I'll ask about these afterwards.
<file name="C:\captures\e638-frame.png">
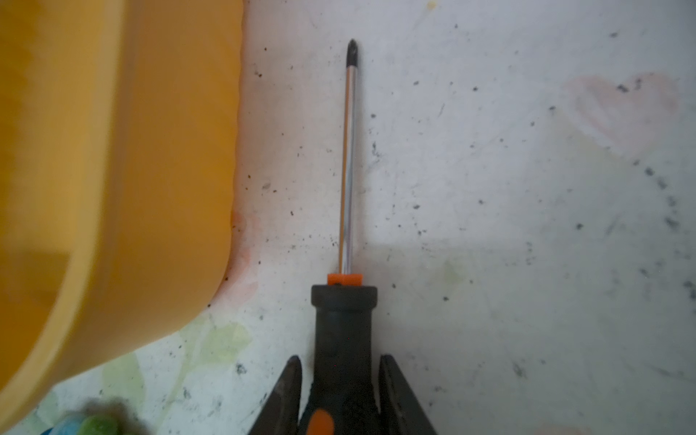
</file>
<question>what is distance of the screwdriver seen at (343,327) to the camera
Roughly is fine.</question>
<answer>About 9 centimetres.</answer>
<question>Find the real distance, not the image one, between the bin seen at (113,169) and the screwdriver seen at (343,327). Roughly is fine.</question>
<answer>About 8 centimetres.</answer>
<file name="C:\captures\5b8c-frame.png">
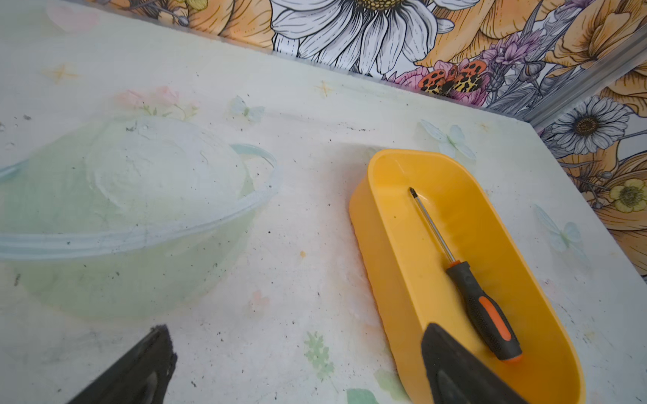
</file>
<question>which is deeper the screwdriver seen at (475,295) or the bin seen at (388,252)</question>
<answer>The screwdriver.</answer>
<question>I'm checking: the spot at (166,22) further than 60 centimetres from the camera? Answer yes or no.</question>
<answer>No.</answer>
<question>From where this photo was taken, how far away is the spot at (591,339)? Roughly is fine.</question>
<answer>About 39 centimetres.</answer>
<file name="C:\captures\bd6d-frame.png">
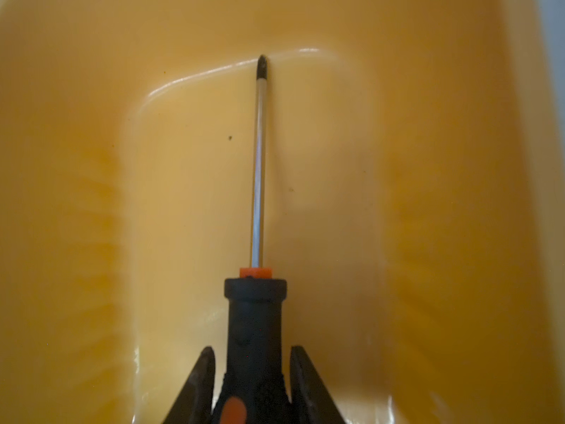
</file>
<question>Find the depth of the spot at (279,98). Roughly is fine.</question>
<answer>About 12 centimetres.</answer>
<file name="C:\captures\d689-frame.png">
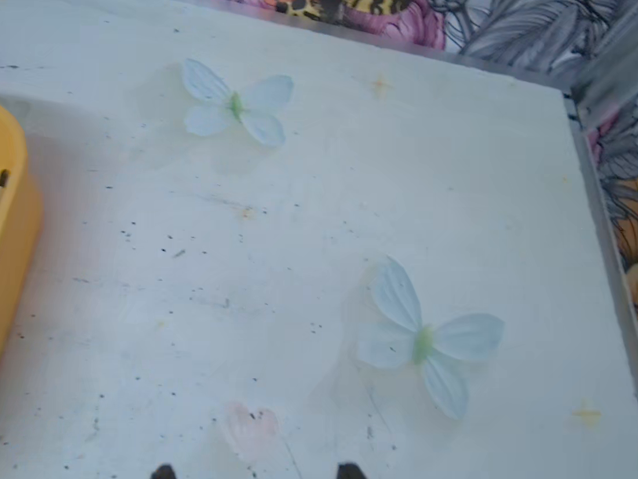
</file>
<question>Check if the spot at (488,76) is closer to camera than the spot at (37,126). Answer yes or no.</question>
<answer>No.</answer>
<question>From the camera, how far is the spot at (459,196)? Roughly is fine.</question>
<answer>About 37 centimetres.</answer>
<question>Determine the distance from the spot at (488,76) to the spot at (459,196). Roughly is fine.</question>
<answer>About 15 centimetres.</answer>
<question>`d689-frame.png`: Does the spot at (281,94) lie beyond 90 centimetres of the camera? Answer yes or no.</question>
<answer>No.</answer>
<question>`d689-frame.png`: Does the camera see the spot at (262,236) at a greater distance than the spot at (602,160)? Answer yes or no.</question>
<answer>No.</answer>
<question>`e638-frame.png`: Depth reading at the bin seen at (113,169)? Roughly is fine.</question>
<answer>About 6 centimetres.</answer>
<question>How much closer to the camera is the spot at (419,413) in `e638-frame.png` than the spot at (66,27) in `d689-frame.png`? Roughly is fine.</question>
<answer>27 centimetres.</answer>
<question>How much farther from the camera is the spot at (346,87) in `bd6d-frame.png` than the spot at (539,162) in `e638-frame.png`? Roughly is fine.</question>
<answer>2 centimetres.</answer>
